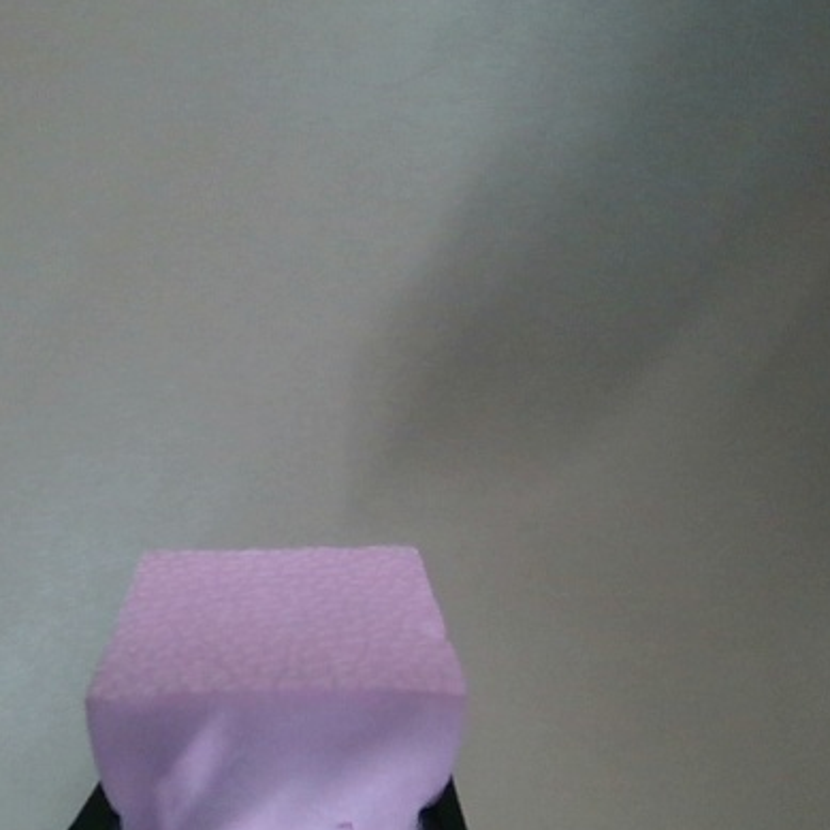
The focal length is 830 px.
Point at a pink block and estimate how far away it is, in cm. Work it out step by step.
Position in the image: (278, 694)
Edges: (103, 779), (450, 770)
Size in pixels = sqrt((450 - 103)**2 + (779 - 770)**2) = 347 px
Actual size ~ 5.7 cm
Distance from the camera = focal length * actual size / size in pixels = 830 * 5.7 / 347 = 13.6 cm
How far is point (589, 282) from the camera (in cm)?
30.1
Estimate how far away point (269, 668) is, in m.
0.135
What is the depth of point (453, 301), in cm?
30.5
